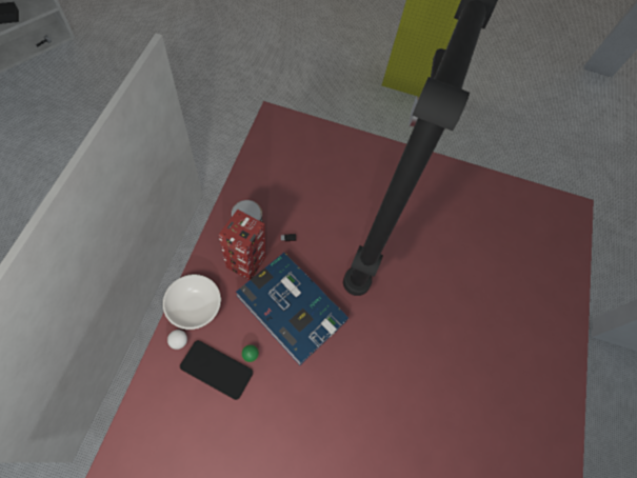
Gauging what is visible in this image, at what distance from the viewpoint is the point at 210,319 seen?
1085 mm

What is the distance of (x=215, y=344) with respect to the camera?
1.105 m

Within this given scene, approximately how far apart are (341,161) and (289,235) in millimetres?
289

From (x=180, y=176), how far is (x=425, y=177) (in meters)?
0.953

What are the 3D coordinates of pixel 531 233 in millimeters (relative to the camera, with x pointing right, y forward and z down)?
(596, 1315, -16)

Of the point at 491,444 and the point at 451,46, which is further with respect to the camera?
the point at 491,444

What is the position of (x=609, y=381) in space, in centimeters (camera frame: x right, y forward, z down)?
(119.8, 194.0, 58.8)

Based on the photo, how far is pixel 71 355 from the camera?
4.578ft

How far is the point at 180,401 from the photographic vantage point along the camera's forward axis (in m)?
1.046

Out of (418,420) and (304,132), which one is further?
(304,132)

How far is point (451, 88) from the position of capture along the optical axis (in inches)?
23.91

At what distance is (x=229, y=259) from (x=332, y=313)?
0.917 ft

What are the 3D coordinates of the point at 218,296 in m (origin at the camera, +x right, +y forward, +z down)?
(-0.239, 1.118, 0.137)

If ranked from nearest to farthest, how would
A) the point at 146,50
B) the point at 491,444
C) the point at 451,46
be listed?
1. the point at 451,46
2. the point at 491,444
3. the point at 146,50

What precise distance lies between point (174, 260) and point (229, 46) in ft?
4.185

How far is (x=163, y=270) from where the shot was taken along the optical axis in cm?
193.9

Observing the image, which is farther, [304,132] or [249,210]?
[304,132]

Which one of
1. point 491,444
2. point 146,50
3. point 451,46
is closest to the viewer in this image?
point 451,46

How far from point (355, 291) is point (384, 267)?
121mm

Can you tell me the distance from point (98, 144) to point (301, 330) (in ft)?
2.291

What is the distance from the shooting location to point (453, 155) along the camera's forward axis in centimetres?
236.8

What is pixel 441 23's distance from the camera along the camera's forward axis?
209.7 cm

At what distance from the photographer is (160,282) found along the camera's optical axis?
6.390ft
